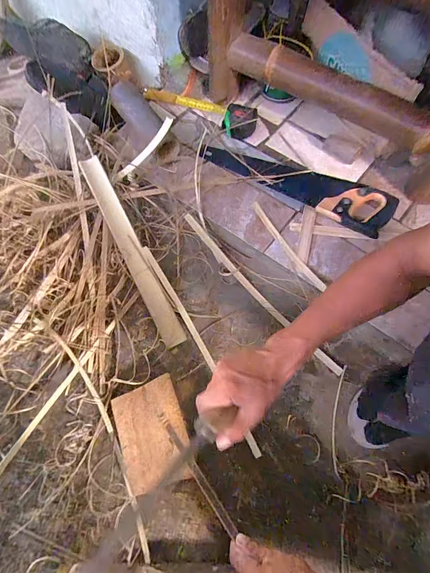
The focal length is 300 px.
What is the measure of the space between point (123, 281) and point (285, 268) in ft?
1.115

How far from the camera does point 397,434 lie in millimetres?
525

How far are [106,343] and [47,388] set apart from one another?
136 millimetres

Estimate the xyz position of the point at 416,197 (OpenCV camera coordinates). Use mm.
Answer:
(446, -197, 668)

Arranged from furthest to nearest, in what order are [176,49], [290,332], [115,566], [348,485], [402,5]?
[176,49], [402,5], [348,485], [115,566], [290,332]

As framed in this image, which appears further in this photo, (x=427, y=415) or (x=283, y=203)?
(x=283, y=203)

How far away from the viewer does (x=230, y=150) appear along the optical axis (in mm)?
738

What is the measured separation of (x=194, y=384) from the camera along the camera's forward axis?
1.902ft

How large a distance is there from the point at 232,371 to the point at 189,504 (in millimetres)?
303

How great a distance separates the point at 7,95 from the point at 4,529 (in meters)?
0.996

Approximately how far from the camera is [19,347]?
23.51 inches

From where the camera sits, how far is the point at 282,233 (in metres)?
0.659

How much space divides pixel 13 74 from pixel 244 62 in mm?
638

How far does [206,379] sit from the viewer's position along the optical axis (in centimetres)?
58.3

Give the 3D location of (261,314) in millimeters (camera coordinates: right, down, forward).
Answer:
(98, 58, 631)

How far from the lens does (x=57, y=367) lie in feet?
1.910

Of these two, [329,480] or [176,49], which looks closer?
[329,480]

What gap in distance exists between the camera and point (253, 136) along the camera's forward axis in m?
0.737

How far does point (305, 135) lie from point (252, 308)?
450 mm

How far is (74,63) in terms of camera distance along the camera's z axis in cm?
77.2

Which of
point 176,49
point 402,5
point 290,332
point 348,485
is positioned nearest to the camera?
point 290,332

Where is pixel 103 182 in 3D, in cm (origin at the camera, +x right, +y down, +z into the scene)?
(-24.0, -22.5, 65.4)

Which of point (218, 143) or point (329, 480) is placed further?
point (218, 143)
